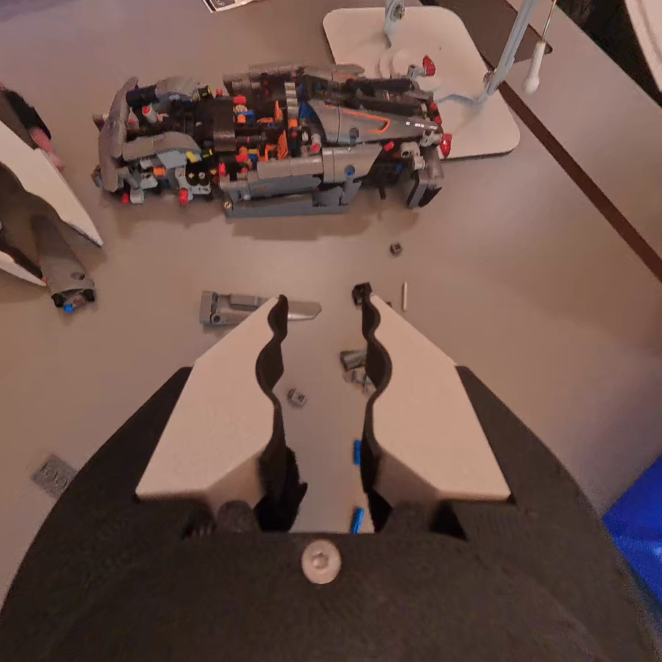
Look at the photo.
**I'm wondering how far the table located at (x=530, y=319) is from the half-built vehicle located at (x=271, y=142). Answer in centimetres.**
26.0

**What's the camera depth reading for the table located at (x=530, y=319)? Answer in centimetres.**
27.9

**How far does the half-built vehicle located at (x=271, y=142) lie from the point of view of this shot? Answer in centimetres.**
27.7

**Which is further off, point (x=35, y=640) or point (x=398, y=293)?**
point (x=398, y=293)

